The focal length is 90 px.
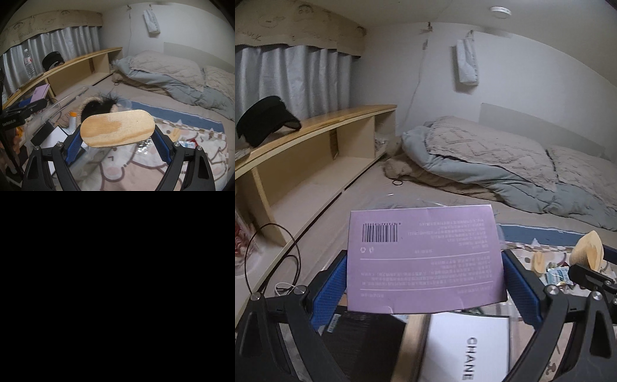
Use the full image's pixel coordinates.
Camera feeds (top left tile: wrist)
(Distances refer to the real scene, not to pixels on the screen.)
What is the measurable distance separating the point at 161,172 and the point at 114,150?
225 millimetres

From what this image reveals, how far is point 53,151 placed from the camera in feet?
0.176

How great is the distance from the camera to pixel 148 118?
0.100m

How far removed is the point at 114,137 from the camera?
0.089m

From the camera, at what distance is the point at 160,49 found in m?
0.860

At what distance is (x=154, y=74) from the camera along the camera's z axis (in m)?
0.642

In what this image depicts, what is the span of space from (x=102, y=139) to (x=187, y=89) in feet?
2.311

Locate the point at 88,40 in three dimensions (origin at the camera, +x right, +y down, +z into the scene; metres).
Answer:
(-0.378, -0.766, 0.915)

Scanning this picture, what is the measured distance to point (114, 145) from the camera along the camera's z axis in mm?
86

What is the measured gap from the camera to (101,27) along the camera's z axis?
1.012 meters

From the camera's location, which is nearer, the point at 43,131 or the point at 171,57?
the point at 43,131

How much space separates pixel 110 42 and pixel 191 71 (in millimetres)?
1120

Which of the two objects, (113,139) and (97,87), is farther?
(97,87)

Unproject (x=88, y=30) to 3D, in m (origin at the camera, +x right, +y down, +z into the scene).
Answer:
(-0.379, -0.899, 0.842)

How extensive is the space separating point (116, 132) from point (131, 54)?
1212 mm

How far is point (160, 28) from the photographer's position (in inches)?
27.38

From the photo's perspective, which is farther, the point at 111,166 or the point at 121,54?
the point at 121,54
